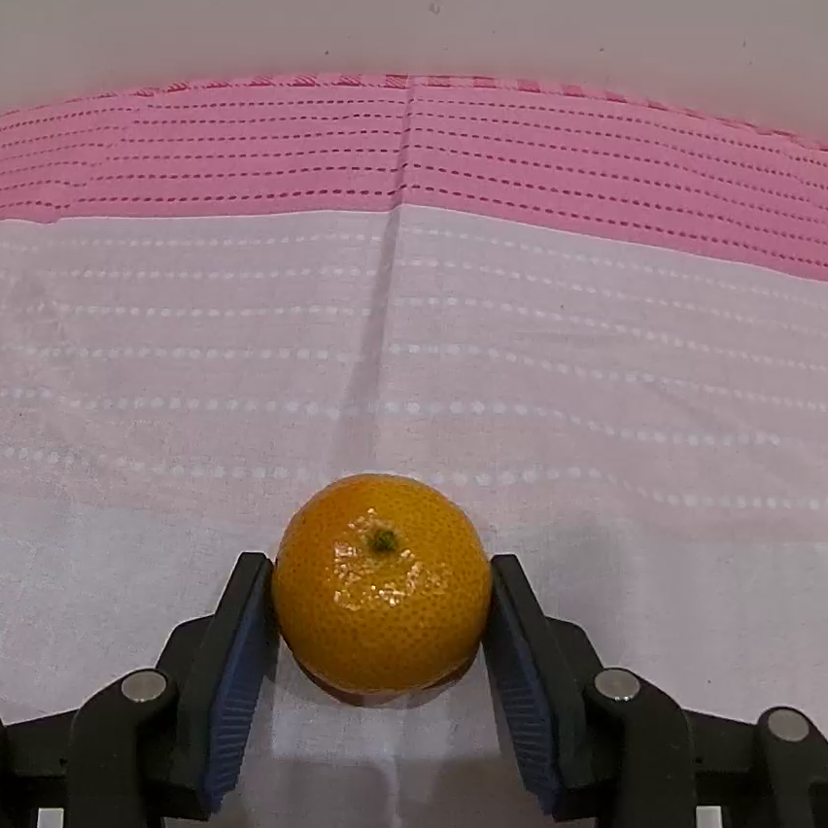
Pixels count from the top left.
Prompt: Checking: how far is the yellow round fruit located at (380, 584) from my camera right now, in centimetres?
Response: The yellow round fruit located at (380, 584) sits about 9.2 cm away.

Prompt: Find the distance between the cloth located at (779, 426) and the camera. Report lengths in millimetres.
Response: Depth: 146 mm.

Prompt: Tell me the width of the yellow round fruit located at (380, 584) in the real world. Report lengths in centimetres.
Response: Something like 3.7 cm.

